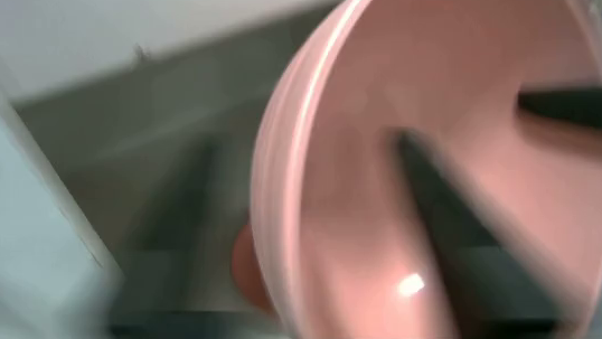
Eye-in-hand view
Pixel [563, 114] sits 18.9 centimeters from the camera.
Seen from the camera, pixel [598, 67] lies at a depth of 17.0 centimeters.
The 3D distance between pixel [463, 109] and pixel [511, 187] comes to 5.1 centimeters.
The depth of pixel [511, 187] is 20.6 centimeters.
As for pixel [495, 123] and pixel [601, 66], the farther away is pixel [495, 123].
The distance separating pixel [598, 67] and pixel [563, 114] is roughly 2.6 centimeters.
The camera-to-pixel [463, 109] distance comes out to 19.9 centimeters.
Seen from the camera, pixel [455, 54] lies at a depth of 17.8 centimeters.
